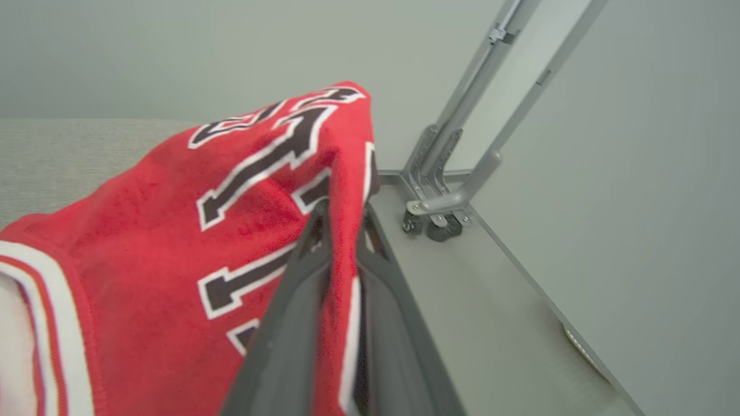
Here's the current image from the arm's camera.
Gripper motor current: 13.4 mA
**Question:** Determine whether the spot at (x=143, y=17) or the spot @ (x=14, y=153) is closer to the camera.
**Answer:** the spot @ (x=14, y=153)

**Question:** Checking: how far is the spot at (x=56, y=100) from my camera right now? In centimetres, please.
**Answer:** 48.5 cm

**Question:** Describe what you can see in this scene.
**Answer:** A gripper with dark fingers is holding up a piece of red fabric with dark, white-edged lettering and a striped trim. Behind it are a grey surface on the left and pale walls. On the right, a metal frame with small dark wheels stands near the wall.

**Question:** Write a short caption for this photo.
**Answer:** A gripper lifts a red garment with bold lettering in a pale grey room.

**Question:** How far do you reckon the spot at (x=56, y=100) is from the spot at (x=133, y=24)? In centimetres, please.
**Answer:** 18.3 cm

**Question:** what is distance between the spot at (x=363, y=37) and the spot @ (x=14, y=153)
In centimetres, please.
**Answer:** 58.7 cm

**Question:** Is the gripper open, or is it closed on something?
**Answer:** Closed on some fabric

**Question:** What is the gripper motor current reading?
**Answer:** The gripper motor current is 13.4 mA.

